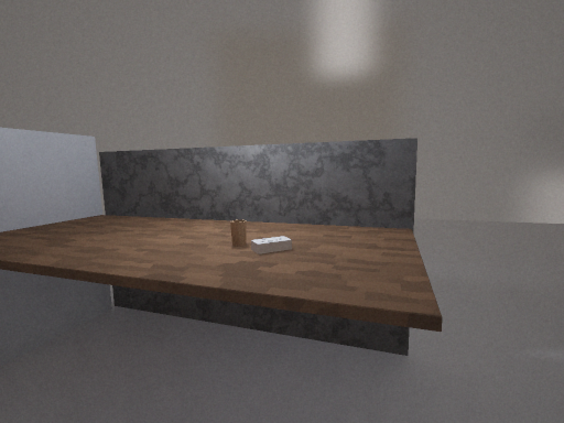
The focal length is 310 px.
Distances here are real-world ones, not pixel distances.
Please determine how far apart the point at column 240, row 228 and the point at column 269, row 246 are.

13.7cm

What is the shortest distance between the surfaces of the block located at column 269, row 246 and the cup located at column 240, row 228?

6.2cm

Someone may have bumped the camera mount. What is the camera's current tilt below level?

8°

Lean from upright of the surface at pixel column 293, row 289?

90°

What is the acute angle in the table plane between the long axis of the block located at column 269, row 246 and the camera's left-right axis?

26°

